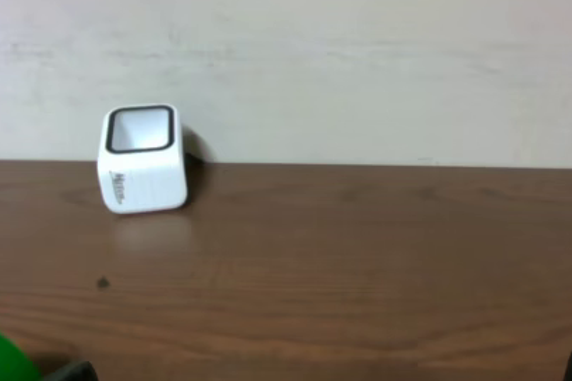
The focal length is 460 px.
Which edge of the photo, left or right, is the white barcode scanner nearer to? left
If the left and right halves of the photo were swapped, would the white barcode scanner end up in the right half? yes
